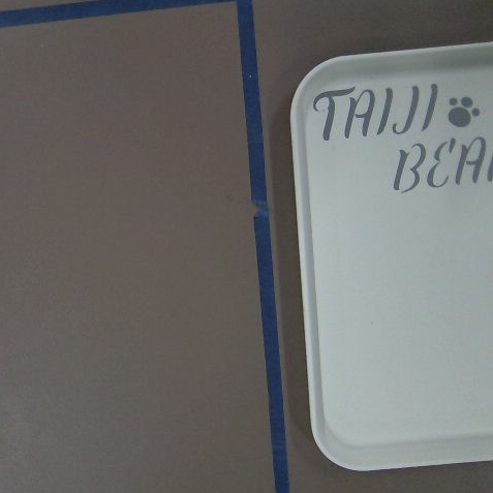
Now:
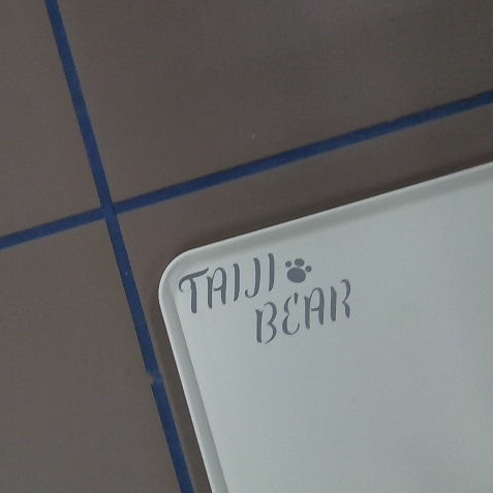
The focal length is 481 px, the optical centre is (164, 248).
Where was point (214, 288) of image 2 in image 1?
[356, 114]
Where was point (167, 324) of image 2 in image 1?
[294, 144]
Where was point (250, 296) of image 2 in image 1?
[398, 131]
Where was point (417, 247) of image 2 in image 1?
out of view
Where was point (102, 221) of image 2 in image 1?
[233, 4]
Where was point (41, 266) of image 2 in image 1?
[146, 46]
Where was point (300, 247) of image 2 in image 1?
[472, 83]
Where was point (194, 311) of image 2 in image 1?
[326, 138]
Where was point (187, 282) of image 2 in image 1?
[325, 100]
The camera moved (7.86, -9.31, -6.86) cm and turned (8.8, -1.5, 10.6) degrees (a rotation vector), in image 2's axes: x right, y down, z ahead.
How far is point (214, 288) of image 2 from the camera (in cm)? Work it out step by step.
Match in image 1: (356, 114)
Lens distortion: small
With the camera's turn undone = (356, 114) rotated by (-8.8, 1.5, -10.6) degrees = (343, 157)
Disparity in y = 157 − 288 = -131 px
Pixels from centre = 157 − 248 = -91 px
Depth = (focal length × move down − pixels from centre × move ahead) / disparity = (481 × (-9.31) − (-91) × (-6.86)) / (-131) = (-4478.11 − 624.26) / (-131) = -5102.37 / (-131) = 38.9 cm
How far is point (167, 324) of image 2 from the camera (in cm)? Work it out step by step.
Match in image 1: (294, 144)
Lens distortion: small
With the camera's turn undone = (294, 144) rotated by (-8.8, 1.5, -10.6) degrees = (290, 196)
Disparity in y = 196 − 324 = -128 px
Pixels from centre = 196 − 248 = -52 px
Depth = (focal length × move down − pixels from centre × move ahead) / disparity = (481 × (-9.31) − (-52) × (-6.86)) / (-128) = (-4478.11 − 356.72) / (-128) = -4834.83 / (-128) = 37.8 cm
